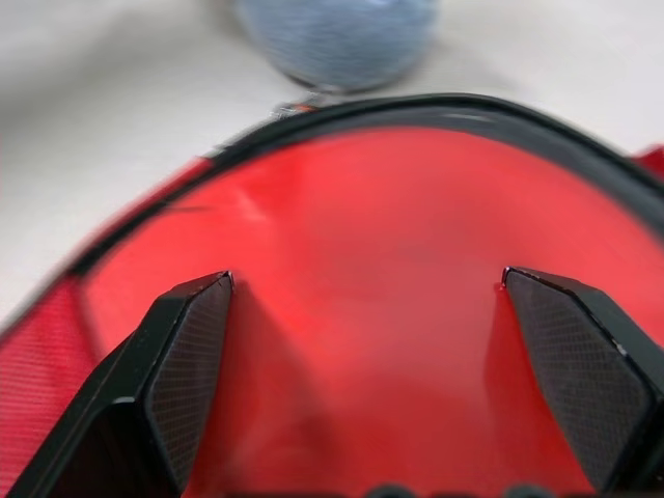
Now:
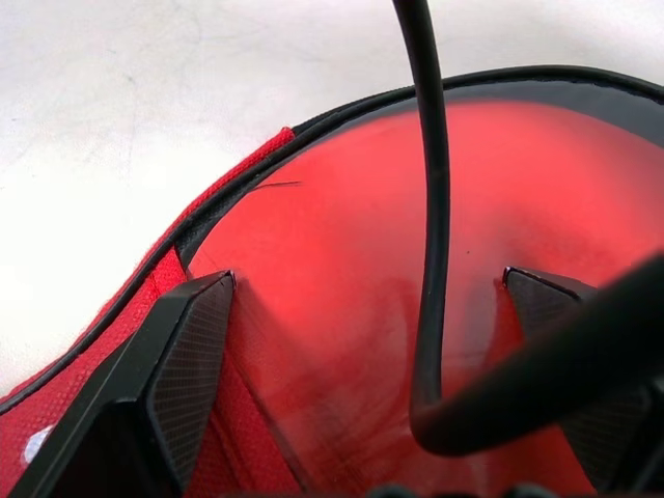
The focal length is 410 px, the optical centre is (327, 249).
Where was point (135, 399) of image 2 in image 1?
on the gripper
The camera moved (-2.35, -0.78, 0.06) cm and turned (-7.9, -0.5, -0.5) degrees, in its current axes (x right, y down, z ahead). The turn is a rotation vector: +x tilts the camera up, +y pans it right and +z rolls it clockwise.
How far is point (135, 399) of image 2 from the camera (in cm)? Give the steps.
Same point in image 1: it moves with the camera, so can't triangulate
Estimated depth ~ 5.7 cm
